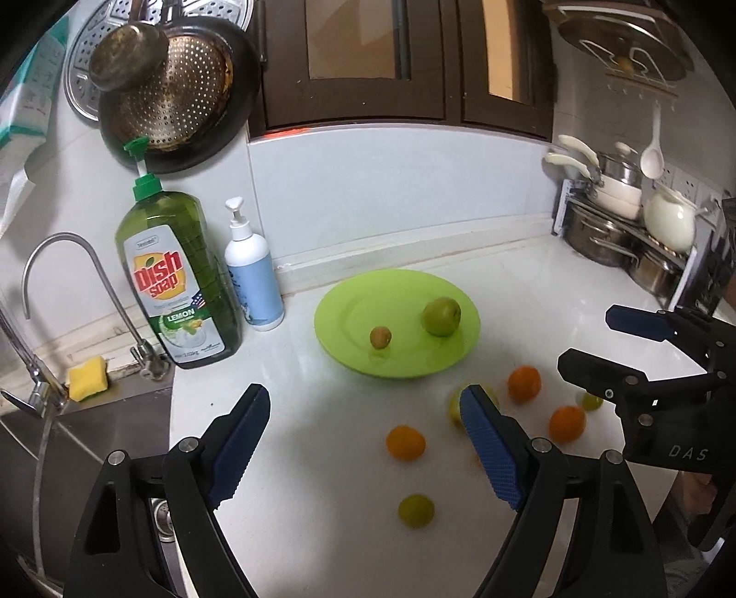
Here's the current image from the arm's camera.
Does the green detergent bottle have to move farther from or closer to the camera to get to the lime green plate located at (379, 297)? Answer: farther
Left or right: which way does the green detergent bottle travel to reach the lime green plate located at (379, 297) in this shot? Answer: right
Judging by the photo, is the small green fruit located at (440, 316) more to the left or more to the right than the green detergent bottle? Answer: right
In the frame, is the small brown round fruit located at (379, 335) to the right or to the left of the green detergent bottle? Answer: right
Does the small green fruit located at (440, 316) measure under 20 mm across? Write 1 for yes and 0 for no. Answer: 0
